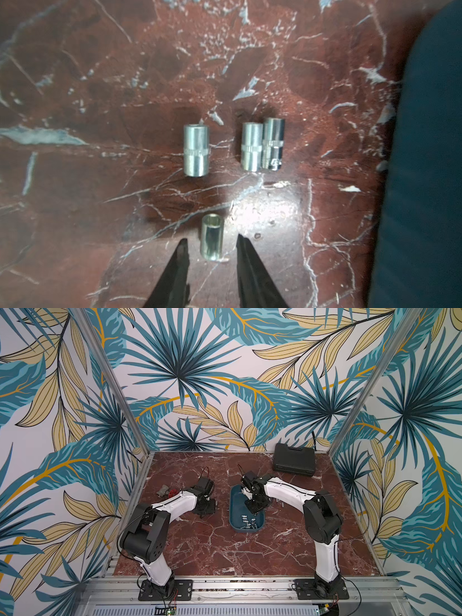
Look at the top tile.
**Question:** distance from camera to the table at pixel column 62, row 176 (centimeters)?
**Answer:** Around 9.5cm

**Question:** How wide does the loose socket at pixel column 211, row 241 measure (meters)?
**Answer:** Around 0.012m

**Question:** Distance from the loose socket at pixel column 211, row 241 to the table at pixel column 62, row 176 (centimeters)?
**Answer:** Around 8.3cm

